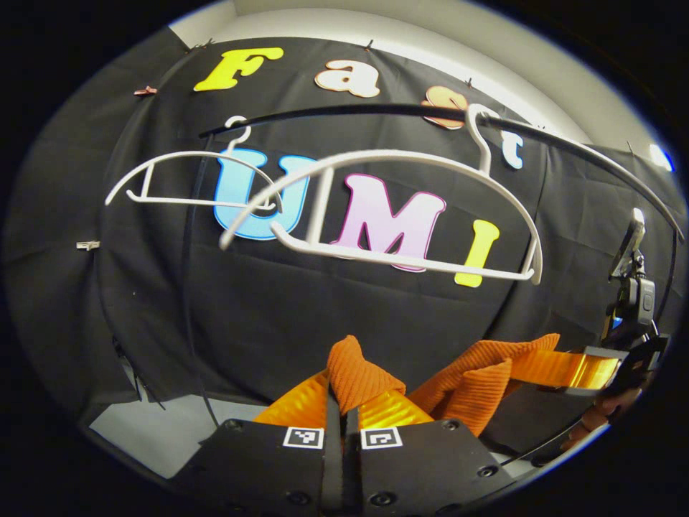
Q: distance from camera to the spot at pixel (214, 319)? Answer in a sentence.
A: Looking through the camera, the spot at pixel (214, 319) is about 0.702 metres away.
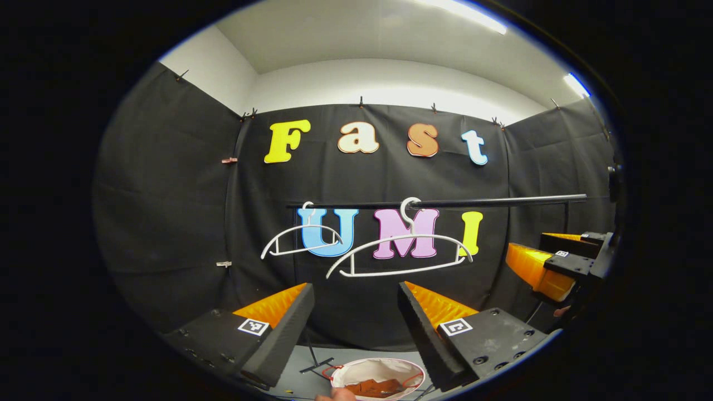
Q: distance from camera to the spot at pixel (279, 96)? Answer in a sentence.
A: Looking through the camera, the spot at pixel (279, 96) is about 1.070 metres away.
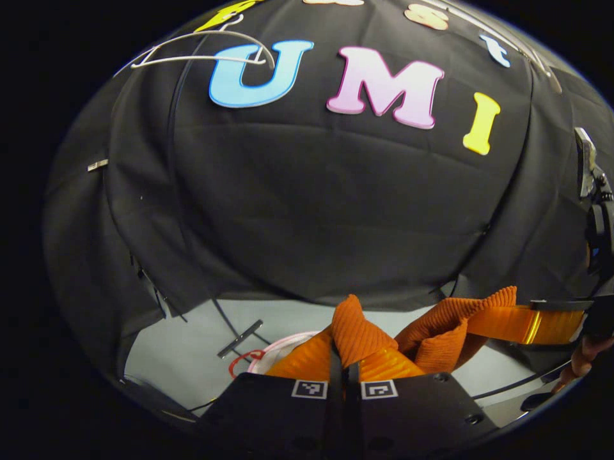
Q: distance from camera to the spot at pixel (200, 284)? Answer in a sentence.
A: Looking through the camera, the spot at pixel (200, 284) is about 0.910 metres away.
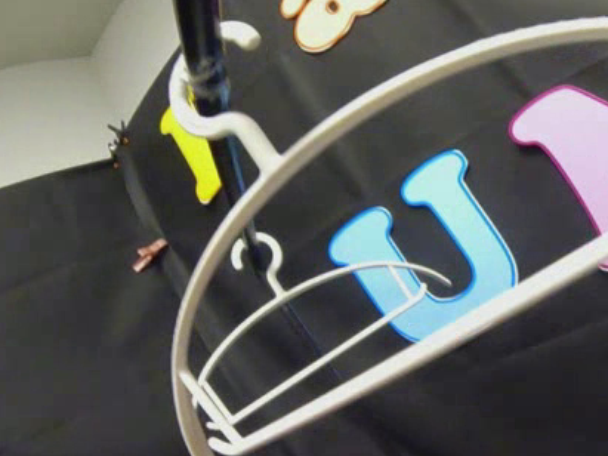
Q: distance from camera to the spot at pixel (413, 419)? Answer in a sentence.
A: Looking through the camera, the spot at pixel (413, 419) is about 0.838 metres away.
